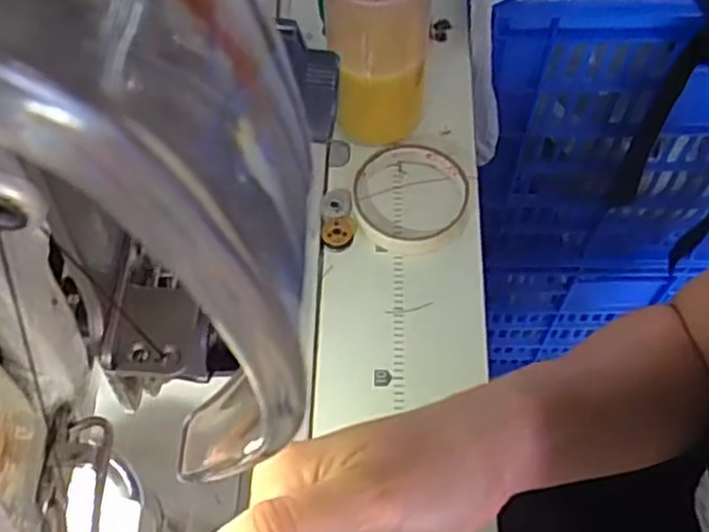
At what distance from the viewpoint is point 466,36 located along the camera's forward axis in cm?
60.5

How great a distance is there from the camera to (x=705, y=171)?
73.7cm

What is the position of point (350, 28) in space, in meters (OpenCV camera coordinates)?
(-0.002, -0.162, 0.499)

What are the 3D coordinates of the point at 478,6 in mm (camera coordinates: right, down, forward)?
(97, -202, 568)

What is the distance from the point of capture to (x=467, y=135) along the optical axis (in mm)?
560

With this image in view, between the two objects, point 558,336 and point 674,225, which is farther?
point 558,336

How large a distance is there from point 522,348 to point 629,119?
53.8cm

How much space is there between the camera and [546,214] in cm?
80.8

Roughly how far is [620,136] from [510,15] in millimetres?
199

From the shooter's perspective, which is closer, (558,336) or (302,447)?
(302,447)

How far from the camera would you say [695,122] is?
68.1 centimetres

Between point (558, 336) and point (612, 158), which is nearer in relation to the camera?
point (612, 158)

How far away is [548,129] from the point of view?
0.694 metres

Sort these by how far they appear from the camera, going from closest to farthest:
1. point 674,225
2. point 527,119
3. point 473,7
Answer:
point 473,7, point 527,119, point 674,225

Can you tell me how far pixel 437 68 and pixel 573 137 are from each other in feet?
0.630

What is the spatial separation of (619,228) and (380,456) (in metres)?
0.680

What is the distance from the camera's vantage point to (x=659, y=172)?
0.739 metres

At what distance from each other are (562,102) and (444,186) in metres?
0.213

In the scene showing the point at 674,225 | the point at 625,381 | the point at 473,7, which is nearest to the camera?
the point at 625,381

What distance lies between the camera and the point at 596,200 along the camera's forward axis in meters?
0.798

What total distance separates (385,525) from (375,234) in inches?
11.48

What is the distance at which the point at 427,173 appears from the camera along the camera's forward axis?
542 millimetres

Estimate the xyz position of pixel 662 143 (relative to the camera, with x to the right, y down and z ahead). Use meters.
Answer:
(0.299, -0.119, 0.710)
